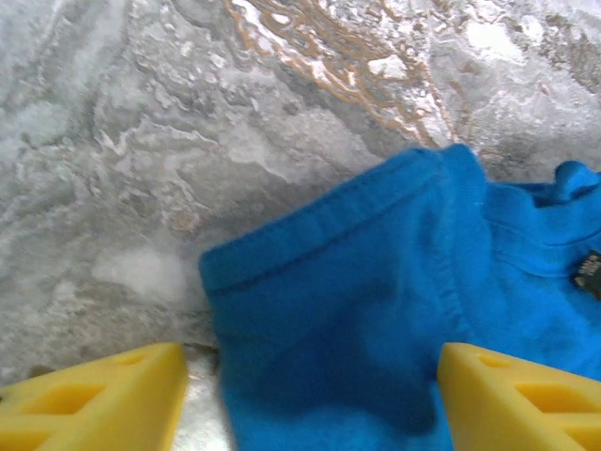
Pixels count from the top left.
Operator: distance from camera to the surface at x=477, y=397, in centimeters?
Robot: 7.4 cm
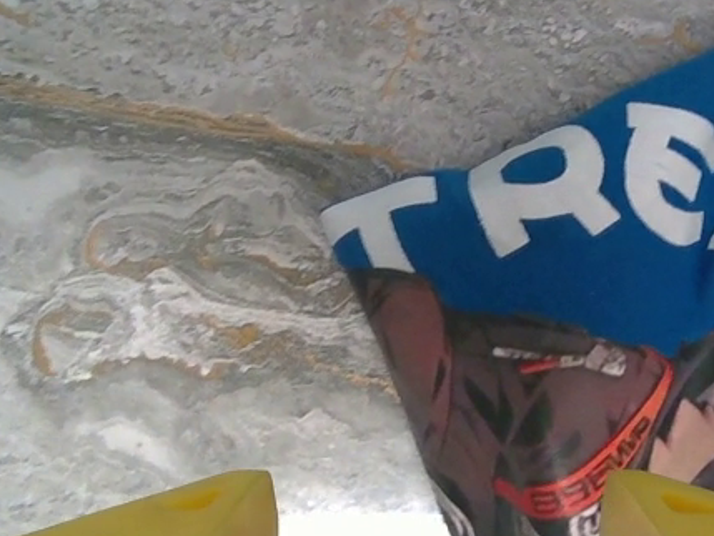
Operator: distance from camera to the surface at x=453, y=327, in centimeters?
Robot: 13.3 cm
